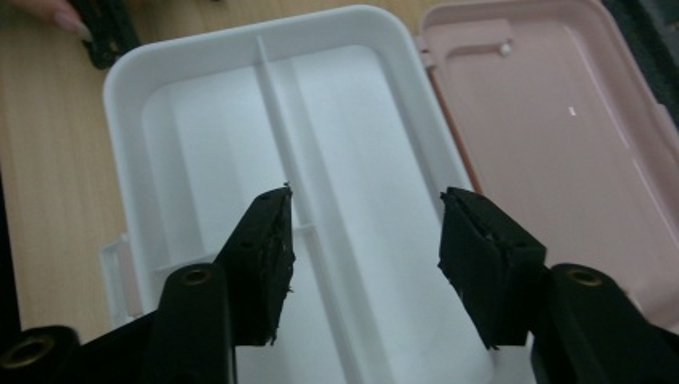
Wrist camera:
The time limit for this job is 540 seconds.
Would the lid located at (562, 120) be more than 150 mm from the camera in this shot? Yes.
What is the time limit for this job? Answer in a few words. 540 seconds
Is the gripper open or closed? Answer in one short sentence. The gripper is open.
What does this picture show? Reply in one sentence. A gripper's two black jaws are above an empty white compartmented box with a pink lid, on a wood-grain surface.
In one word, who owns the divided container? Unknown
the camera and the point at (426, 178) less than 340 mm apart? Yes.
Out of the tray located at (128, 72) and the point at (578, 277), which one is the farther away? tray located at (128, 72)
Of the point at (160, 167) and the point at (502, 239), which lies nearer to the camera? point at (502, 239)
